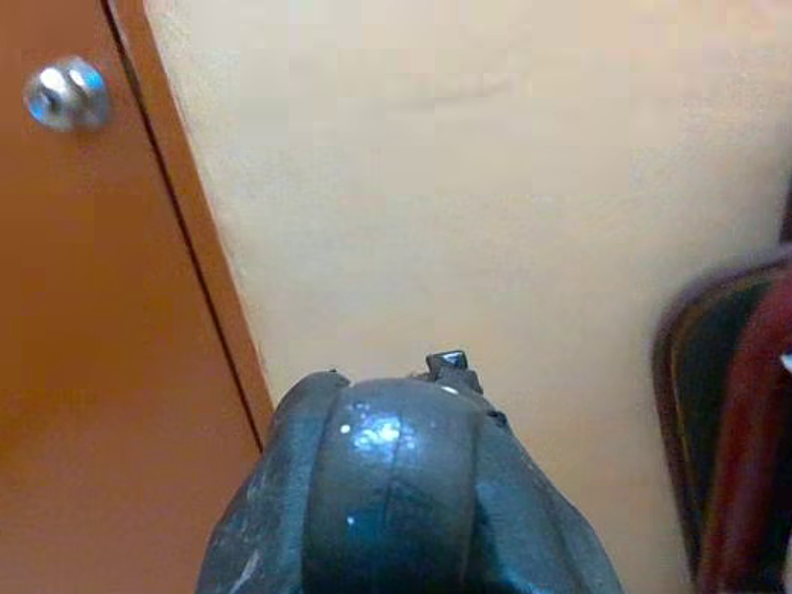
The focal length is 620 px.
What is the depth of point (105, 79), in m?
0.555
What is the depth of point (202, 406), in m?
0.753
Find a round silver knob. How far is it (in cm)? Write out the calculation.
Location: (67, 94)
Edge pixels: (26, 106), (104, 88)
Span in the image = sqrt((104 - 26)**2 + (106 - 88)**2) = 80 px
Actual span ~ 7.3 cm
Depth = focal length * actual span / span in the image = 620 * 7.3 / 80 = 56.6 cm
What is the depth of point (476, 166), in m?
0.558
